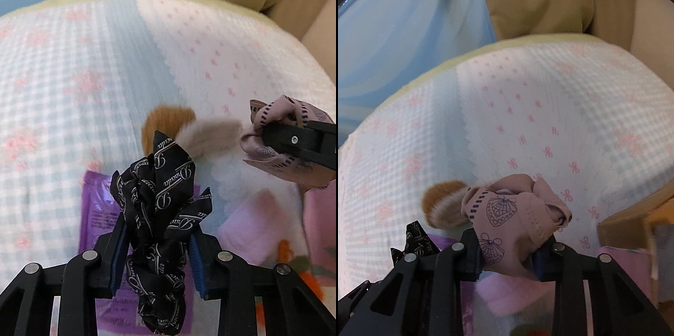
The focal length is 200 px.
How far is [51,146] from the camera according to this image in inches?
7.27

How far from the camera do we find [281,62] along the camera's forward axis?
41.7 cm

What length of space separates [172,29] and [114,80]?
0.210m

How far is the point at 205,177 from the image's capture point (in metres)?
0.213

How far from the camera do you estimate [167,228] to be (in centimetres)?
10.0

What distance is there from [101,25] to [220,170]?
35.8cm

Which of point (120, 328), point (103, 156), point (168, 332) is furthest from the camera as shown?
point (103, 156)

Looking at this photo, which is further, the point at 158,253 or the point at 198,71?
the point at 198,71

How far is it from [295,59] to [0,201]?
2.578ft

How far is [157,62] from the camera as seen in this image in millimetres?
277

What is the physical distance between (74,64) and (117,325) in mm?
329

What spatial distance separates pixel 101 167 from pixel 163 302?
0.141 m

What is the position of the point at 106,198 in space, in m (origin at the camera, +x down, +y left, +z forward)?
(0.028, 0.057, 0.176)

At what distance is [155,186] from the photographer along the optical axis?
0.362 ft

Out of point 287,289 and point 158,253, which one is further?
point 158,253

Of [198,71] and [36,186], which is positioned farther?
[198,71]

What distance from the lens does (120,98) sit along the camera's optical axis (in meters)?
0.230

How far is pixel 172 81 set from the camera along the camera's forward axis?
10.40 inches

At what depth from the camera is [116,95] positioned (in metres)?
0.231

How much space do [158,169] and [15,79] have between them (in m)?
0.280

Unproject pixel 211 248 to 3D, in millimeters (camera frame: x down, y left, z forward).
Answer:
(38, -21, 86)

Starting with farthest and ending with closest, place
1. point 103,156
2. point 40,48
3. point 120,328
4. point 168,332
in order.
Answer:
point 40,48 → point 103,156 → point 120,328 → point 168,332

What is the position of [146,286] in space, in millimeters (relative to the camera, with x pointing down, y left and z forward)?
(62, 10, 91)
